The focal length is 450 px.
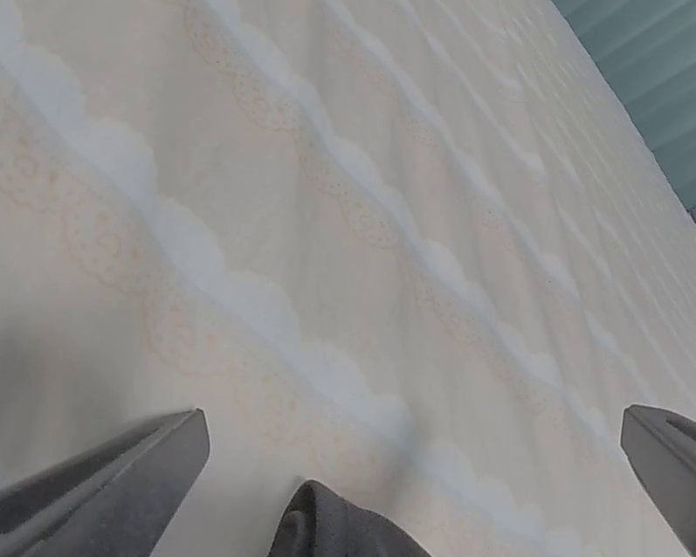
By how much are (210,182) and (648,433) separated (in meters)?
0.127

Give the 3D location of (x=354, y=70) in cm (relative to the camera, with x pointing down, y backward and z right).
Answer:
(-9.6, -19.7, 0.2)

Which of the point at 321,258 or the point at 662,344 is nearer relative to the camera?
the point at 321,258

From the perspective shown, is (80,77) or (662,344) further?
(662,344)

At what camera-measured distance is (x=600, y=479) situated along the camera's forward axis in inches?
8.66

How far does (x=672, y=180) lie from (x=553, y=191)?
1530 millimetres

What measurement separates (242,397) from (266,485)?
0.90 inches

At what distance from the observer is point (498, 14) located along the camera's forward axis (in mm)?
414

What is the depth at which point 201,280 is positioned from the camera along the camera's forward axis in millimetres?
119

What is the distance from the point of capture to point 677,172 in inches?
53.60

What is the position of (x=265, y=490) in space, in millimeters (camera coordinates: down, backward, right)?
(53, -112, -21)

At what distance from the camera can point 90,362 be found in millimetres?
95

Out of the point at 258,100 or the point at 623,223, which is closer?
the point at 258,100

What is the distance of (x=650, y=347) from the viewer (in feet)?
1.180

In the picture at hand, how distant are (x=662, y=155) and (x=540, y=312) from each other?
5.136 ft

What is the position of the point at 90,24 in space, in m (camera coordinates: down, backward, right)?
(-0.072, -0.114, -0.080)

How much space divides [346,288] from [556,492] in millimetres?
141

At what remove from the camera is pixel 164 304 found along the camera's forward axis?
0.362ft

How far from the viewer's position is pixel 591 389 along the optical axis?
24.8 cm

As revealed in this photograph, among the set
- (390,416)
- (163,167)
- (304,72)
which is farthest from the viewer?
(304,72)

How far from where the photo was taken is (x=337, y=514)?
0.368ft

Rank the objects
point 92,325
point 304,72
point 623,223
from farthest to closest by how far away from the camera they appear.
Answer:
point 623,223 > point 304,72 > point 92,325

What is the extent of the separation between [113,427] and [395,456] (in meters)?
0.084
